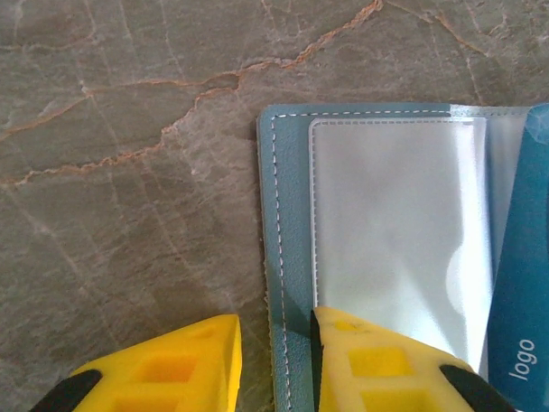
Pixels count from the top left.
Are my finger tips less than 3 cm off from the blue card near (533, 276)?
No
